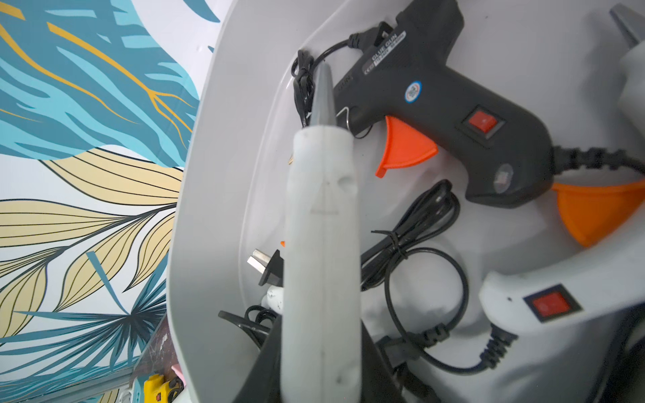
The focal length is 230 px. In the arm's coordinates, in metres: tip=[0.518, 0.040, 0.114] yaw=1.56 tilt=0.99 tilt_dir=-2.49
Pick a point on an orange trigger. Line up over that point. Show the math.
Orange trigger: at (411, 147)
Going straight down, the gripper lands at: (406, 302)
Gap right in the image: about 0.023 m
Gap up in the image: about 0.093 m
Image right, in the arm's axes = (cos(yaw), sin(yaw)) = (cos(1.56), sin(1.56)) = (0.011, 1.000)
Image up, in the arm's axes = (-sin(yaw), cos(yaw)) = (-1.000, 0.011)
Move = gap right * image right + gap up * image up = 0.023 * (0.011, 1.000) + 0.093 * (-1.000, 0.011) = (-0.093, 0.024) m
Target = tip + move = (0.518, 0.040) + (-0.093, 0.024) = (0.425, 0.064) m
Distance to move = sqrt((-0.093)^2 + 0.024^2) = 0.096 m
Lined up before the move (within 0.02 m)? 0.096 >= 0.02, so no
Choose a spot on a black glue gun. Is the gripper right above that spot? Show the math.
Black glue gun: at (401, 86)
Going straight down, the gripper lands at: (406, 302)
Gap right in the image: about 0.026 m (measured parallel to the ground, though from here the point appears left of the landing spot)
Gap up in the image: about 0.127 m
Image right, in the arm's axes = (cos(yaw), sin(yaw)) = (cos(1.56), sin(1.56)) = (0.011, 1.000)
Image up, in the arm's axes = (-sin(yaw), cos(yaw)) = (-1.000, 0.011)
Move = gap right * image right + gap up * image up = 0.026 * (0.011, 1.000) + 0.127 * (-1.000, 0.011) = (-0.127, 0.027) m
Target = tip + move = (0.518, 0.040) + (-0.127, 0.027) = (0.391, 0.067) m
Distance to move = sqrt((-0.127)^2 + 0.027^2) = 0.130 m
Lined up (within 0.02 m)? 0.130 >= 0.02, so no
